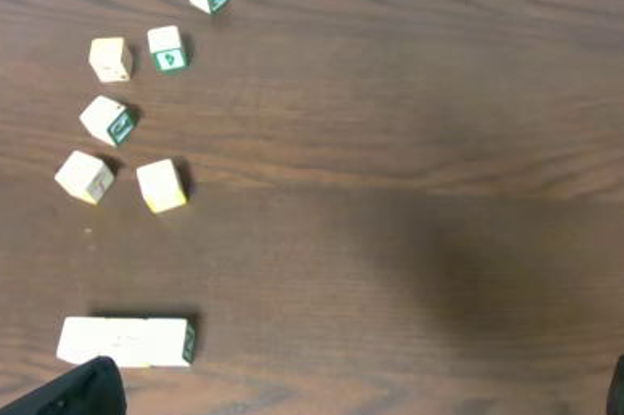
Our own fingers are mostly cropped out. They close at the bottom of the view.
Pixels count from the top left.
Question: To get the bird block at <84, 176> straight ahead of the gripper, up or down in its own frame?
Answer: down

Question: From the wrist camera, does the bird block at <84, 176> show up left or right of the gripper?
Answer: left

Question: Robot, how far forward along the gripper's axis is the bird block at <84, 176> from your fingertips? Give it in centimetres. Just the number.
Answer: 34.6

